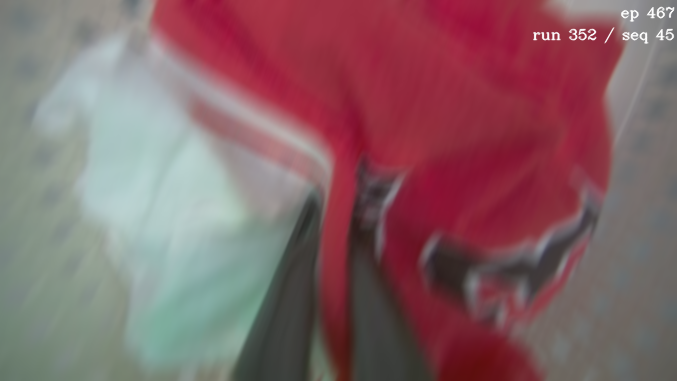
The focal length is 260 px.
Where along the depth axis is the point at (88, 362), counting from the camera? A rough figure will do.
about 71 mm
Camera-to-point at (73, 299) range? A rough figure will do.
about 75 mm
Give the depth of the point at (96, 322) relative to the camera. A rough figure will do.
about 78 mm
